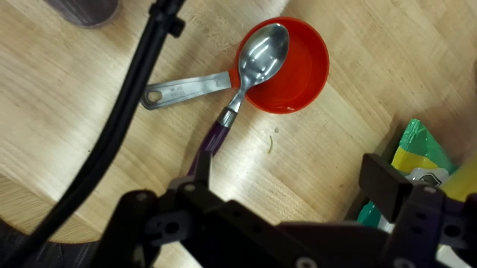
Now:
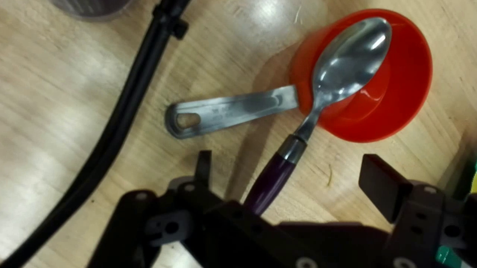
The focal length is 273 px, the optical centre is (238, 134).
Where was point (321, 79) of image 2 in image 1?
[243, 67]
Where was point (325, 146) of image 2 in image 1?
[265, 120]
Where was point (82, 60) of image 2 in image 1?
[82, 54]
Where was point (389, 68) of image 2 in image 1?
[310, 60]
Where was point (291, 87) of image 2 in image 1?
[225, 73]
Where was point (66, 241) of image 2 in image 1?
[70, 178]
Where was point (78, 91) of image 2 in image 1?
[79, 75]
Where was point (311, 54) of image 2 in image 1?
[238, 49]
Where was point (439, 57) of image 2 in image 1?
[368, 52]
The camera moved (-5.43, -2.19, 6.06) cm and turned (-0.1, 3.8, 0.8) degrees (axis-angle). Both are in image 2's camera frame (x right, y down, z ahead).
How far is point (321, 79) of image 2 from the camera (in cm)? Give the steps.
Match in image 1: (243, 67)
Lens distortion: small
Without the rotation = (243, 67) rotated by (0.1, -3.8, -0.8) degrees = (224, 66)
Parallax in x = 224 - 321 = -97 px
Pixels from centre = 224 - 238 = -14 px
Depth = (focal length × move right - pixels from centre × move ahead) / parallax = (273 × (-5.43) - (-14) × 6.06) / (-97) = (-1482.39 - (-84.84)) / (-97) = -1397.55 / (-97) = 14.4 cm
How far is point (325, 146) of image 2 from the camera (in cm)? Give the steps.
Match in image 1: (265, 120)
Lens distortion: small
Without the rotation = (265, 120) rotated by (0.1, -3.8, -0.8) degrees = (247, 119)
Parallax in x = 247 - 325 = -78 px
Pixels from centre = 247 - 238 = 9 px
Depth = (focal length × move right - pixels from centre × move ahead) / parallax = (273 × (-5.43) - 9 × 6.06) / (-78) = (-1482.39 - 54.54) / (-78) = -1536.93 / (-78) = 19.7 cm
